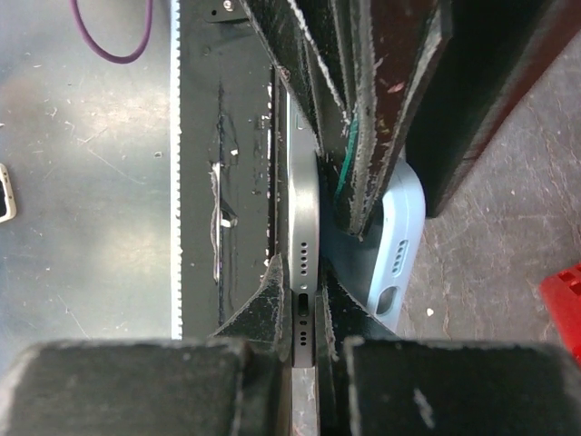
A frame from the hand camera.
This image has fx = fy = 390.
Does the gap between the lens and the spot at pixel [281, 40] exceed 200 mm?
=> No
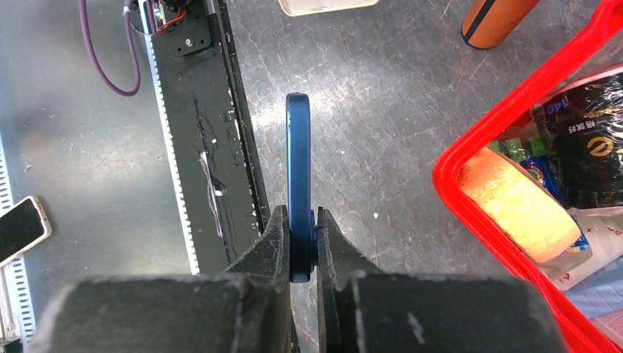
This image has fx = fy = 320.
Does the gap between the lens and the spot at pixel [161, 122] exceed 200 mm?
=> Yes
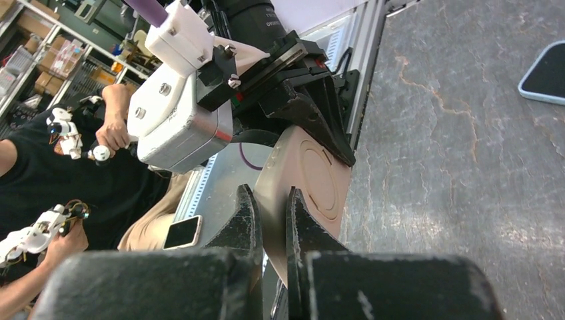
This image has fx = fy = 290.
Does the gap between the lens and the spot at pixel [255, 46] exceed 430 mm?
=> No
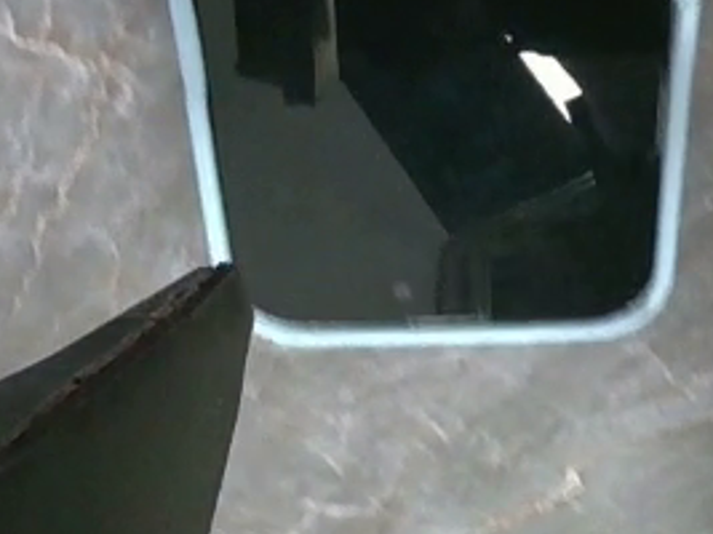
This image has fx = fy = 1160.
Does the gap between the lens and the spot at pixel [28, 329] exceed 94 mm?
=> Yes
